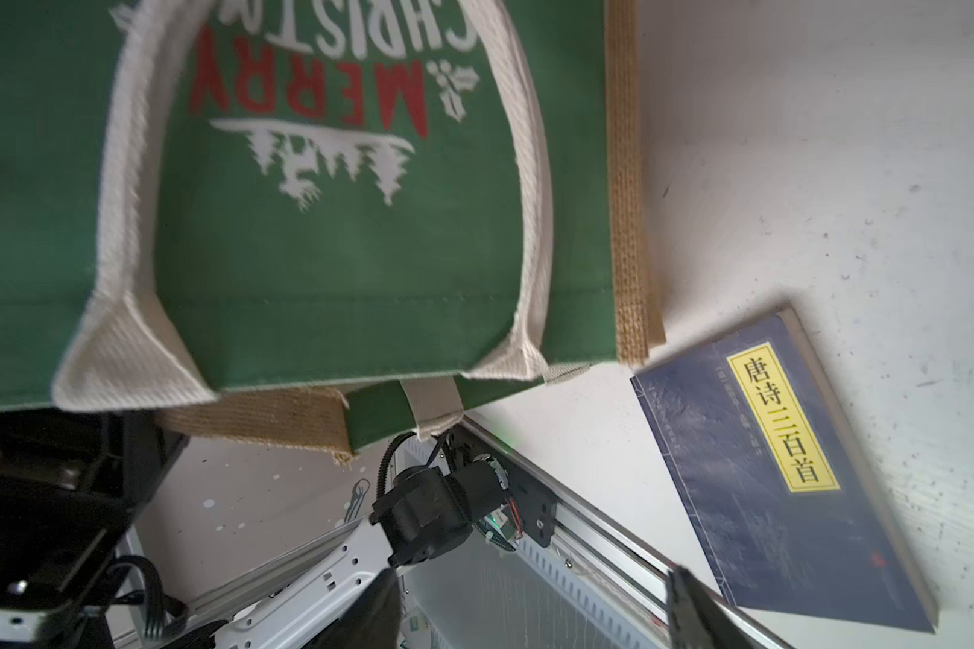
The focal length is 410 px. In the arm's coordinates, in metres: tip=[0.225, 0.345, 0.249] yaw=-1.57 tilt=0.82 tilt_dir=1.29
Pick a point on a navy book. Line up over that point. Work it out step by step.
Navy book: at (800, 538)
Going straight down, the gripper lands at: (802, 378)
Gap right in the picture: about 0.013 m
Gap up in the picture: about -0.104 m
Picture right, in the arm's axes = (cos(yaw), sin(yaw)) = (cos(-1.57), sin(-1.57)) = (0.001, -1.000)
Picture up, in the arm's axes = (-sin(yaw), cos(yaw)) = (1.000, 0.001)
Move = gap right * picture right + gap up * picture up = 0.013 * (0.001, -1.000) + (-0.104) * (1.000, 0.001) = (-0.104, -0.013) m
New position = tip + move = (0.225, 0.345) + (-0.104, -0.013) = (0.121, 0.332) m
Distance to move = sqrt((-0.104)^2 + (-0.013)^2) = 0.105 m
Lined up already (within 0.02 m)? 0.105 >= 0.02, so no
